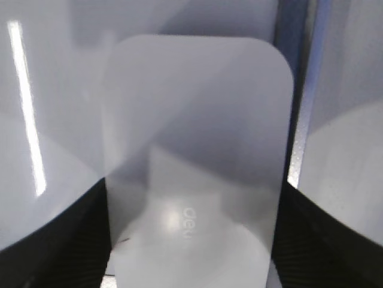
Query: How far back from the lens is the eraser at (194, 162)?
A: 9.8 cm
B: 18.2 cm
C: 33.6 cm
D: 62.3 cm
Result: A
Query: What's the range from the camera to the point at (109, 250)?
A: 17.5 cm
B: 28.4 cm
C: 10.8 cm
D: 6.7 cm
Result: C
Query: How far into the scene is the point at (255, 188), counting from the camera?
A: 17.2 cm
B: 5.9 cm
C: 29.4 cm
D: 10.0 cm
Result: D
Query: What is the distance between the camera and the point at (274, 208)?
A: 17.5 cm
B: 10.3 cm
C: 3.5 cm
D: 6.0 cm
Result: B
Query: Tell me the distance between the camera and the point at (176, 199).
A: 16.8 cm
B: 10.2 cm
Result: B
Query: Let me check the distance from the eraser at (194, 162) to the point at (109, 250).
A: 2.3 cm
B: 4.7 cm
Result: B
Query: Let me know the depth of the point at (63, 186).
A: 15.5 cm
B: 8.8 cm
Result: A
